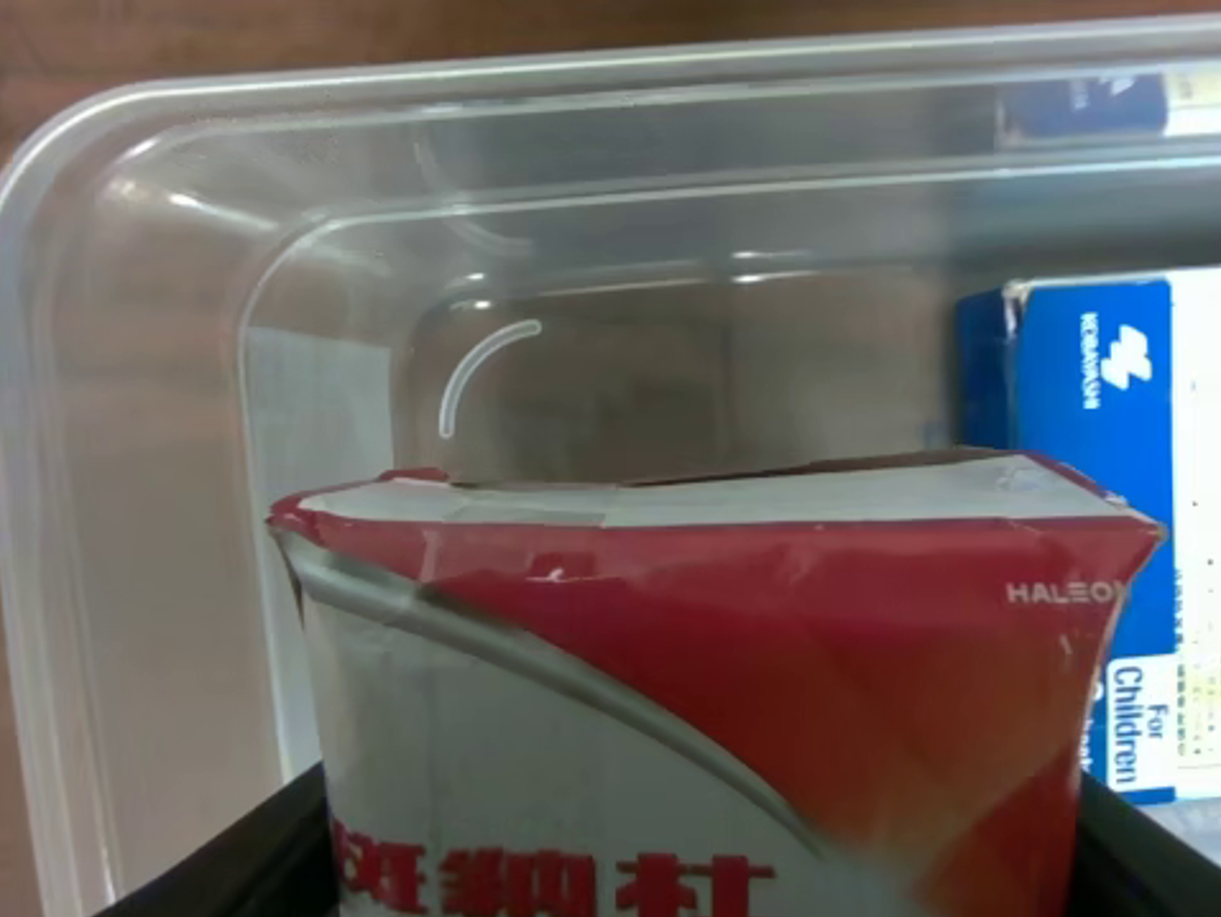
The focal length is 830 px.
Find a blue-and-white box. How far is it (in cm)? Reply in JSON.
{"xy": [1181, 379], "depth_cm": 14.9}
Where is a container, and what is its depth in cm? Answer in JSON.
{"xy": [591, 266], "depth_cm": 17.4}
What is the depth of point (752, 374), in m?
0.177
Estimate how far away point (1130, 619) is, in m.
0.152
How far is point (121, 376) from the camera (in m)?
0.172
